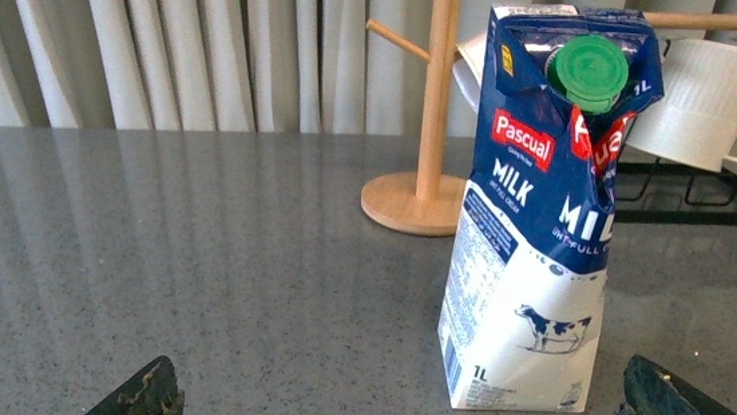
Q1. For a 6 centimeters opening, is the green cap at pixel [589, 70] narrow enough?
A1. Yep.

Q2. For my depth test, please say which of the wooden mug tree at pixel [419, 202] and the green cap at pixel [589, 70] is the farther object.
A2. The wooden mug tree.

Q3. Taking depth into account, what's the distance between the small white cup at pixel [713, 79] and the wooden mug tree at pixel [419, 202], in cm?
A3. 26.1 centimeters.

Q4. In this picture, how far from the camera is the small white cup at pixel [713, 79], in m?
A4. 0.434 meters.

